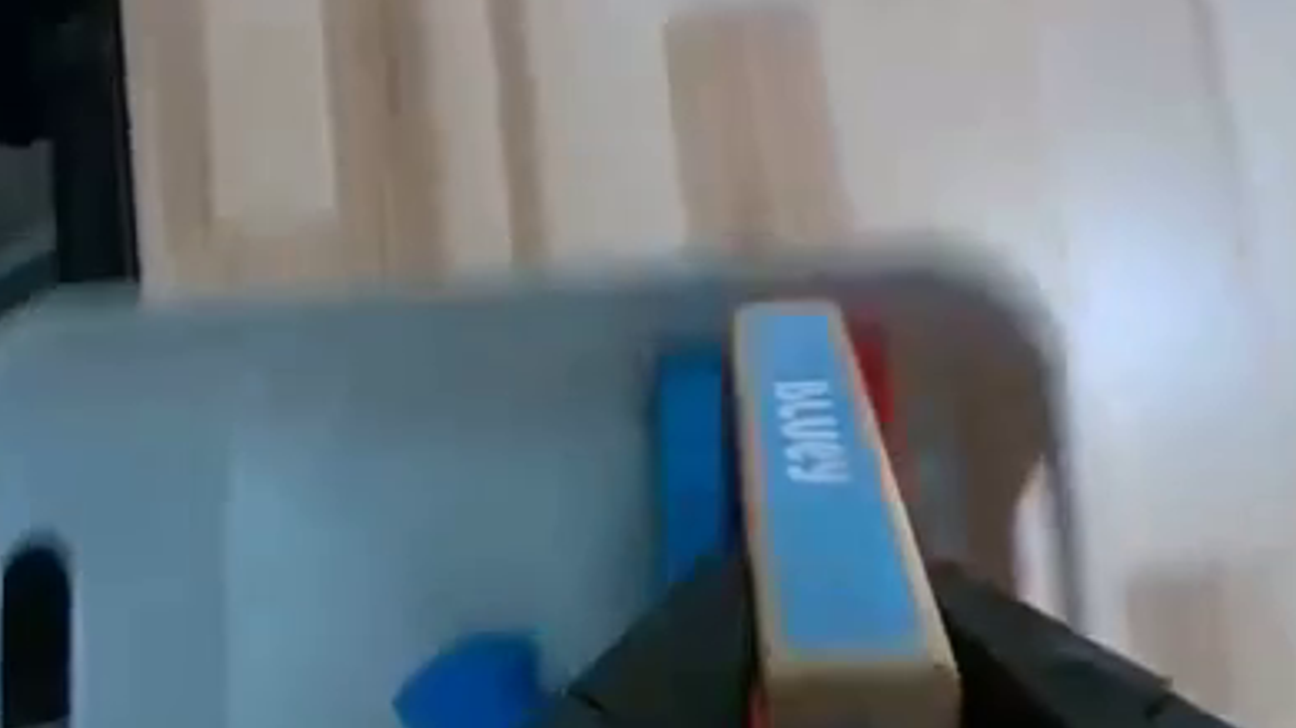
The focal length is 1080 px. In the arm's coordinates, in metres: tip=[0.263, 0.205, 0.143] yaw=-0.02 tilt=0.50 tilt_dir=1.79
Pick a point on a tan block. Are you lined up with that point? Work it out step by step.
Tan block: at (842, 609)
Spot straight below the gripper: (846, 591)
Offset right in the image ~ 0.001 m
Offset up in the image ~ -0.001 m
Image right, in the arm's axes = (cos(yaw), sin(yaw)) = (cos(-0.02), sin(-0.02)) = (1.000, -0.020)
Image up, in the arm's axes = (-sin(yaw), cos(yaw)) = (0.020, 1.000)
Move = offset right * image right + offset up * image up = 0.001 * (1.000, -0.020) + (-0.001) * (0.020, 1.000) = (0.001, -0.001) m
Target = tip + move = (0.263, 0.205) + (0.001, -0.001) = (0.264, 0.204) m
Distance to move = sqrt(0.001**2 + (-0.001)**2) = 0.001 m
Lined up (within 0.02 m)? 0.001 < 0.02, so yes
